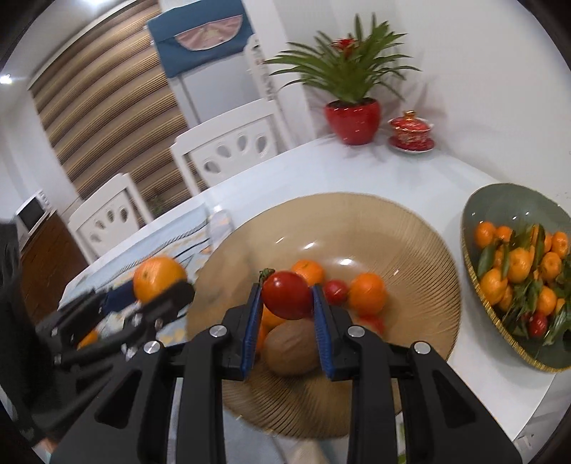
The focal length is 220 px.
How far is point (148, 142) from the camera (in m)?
1.399
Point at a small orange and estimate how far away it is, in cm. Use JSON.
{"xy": [312, 271], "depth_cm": 25.1}
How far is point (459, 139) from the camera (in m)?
0.350
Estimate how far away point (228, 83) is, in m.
0.878
